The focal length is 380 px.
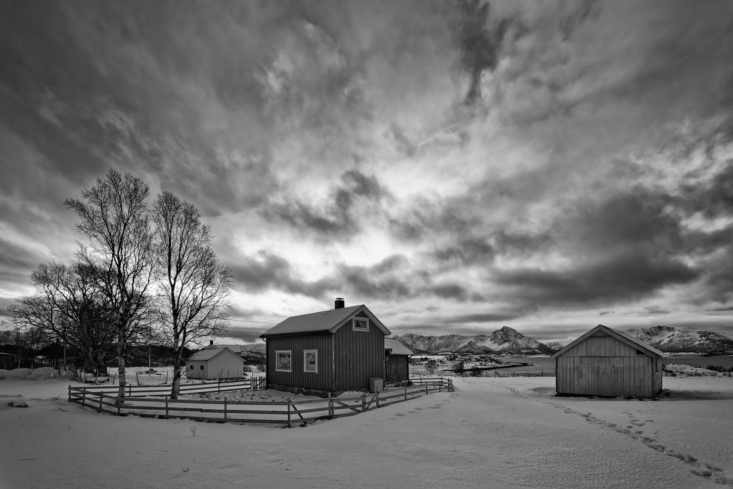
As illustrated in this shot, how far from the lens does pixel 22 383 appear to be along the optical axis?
35.3m

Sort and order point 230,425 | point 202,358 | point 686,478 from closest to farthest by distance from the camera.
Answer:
point 686,478 < point 230,425 < point 202,358

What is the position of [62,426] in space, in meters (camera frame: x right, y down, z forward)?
(-12.51, 7.51, 15.51)

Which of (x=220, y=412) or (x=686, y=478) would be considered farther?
(x=220, y=412)

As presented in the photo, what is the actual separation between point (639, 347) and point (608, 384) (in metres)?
3.19

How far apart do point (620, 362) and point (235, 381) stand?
36.0 meters

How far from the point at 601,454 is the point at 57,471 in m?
14.6

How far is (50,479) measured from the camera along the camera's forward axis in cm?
895

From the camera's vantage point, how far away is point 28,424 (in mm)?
15934

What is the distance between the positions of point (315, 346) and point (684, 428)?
19.1 meters

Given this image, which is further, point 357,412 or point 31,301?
point 31,301

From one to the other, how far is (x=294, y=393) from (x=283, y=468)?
60.5ft

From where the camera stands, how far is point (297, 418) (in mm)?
17326

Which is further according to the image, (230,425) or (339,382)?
(339,382)

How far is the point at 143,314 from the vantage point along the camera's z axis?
72.1 feet

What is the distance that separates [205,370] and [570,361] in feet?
140

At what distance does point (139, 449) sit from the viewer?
11710mm

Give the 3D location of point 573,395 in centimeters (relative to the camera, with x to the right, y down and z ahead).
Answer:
(1455, 1064, 2645)

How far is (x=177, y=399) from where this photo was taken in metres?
24.3

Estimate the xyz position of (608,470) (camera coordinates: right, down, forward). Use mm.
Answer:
(5923, 5550, 9220)

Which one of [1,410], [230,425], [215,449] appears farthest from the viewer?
[1,410]

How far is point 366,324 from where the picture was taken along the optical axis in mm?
26672

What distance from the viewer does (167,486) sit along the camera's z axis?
330 inches
